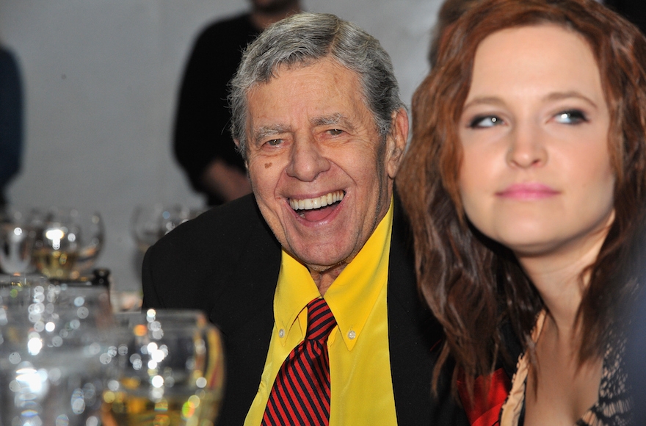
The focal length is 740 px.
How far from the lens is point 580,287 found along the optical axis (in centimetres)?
124

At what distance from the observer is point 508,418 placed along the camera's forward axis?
4.37 feet

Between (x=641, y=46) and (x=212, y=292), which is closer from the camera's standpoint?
(x=641, y=46)

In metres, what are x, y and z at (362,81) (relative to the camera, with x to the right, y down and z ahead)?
(0.09, -0.30, 1.71)

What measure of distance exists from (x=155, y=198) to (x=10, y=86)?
1.17m

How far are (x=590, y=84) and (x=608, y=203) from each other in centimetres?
18

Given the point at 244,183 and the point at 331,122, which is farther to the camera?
the point at 244,183

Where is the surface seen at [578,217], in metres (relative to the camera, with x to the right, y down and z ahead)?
(0.37, 0.01, 1.08)

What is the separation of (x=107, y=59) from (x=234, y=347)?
3480mm

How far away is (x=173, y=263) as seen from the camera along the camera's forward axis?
6.12 feet

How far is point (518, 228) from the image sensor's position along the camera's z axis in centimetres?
109

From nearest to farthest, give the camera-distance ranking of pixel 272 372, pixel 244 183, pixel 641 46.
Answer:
pixel 641 46, pixel 272 372, pixel 244 183

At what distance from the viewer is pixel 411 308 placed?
1.63 m

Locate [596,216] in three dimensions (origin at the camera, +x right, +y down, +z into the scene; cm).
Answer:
(41, 0, 110)

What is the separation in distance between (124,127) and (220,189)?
2.76ft

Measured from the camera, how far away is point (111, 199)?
190 inches

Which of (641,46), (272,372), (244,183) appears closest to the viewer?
(641,46)

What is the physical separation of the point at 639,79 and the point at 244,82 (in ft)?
3.00

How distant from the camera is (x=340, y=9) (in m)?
4.52

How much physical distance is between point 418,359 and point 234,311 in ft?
1.51

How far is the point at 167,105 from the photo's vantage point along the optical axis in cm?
473

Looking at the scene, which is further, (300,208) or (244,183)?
(244,183)

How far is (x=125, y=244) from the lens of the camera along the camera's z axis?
4.83 metres
